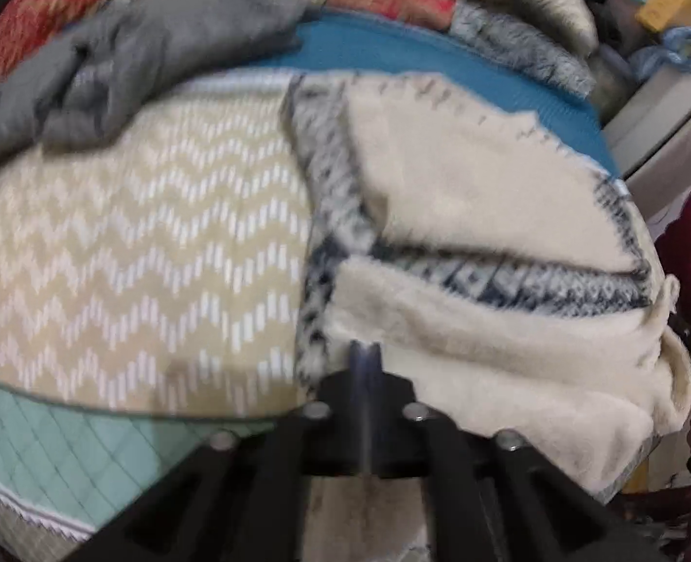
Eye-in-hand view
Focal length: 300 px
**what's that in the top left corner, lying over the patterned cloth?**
a crumpled grey piece of clothing

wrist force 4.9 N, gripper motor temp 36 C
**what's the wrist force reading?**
4.9 N

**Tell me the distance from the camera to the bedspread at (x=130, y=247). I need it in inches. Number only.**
6.3

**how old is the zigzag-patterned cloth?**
can't tell from a photo

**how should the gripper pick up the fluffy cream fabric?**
pinch a fold gently, lift slowly

